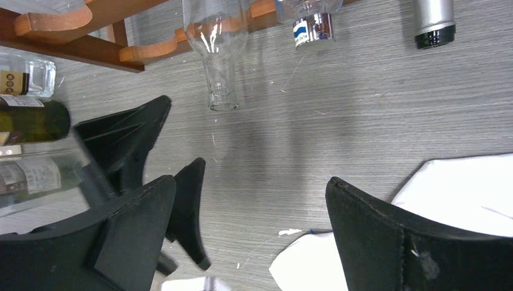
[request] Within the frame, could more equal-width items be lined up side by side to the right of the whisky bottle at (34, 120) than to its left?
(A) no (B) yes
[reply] (B)
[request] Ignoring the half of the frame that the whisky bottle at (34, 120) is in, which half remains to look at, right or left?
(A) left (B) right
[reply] (B)
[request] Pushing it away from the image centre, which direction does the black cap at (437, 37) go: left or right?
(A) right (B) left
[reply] (A)
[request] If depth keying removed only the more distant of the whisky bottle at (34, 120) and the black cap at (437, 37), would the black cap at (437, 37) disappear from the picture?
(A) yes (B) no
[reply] (B)
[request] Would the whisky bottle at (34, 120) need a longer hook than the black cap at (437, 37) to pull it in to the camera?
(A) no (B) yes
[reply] (B)
